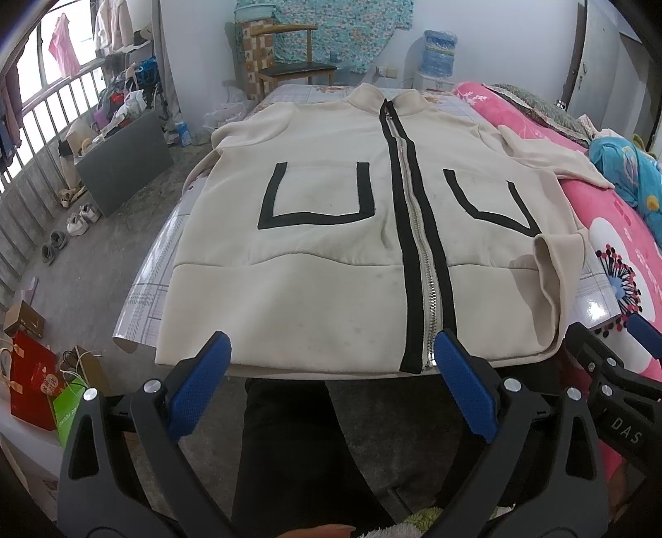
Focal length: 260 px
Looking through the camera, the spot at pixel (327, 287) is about 19.2 centimetres away.
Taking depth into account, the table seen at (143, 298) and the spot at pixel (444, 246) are 29.4 centimetres apart.
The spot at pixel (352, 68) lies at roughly 154.3 centimetres from the camera.
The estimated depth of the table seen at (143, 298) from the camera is 19.8 centimetres.
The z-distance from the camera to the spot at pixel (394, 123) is 39.9 centimetres.
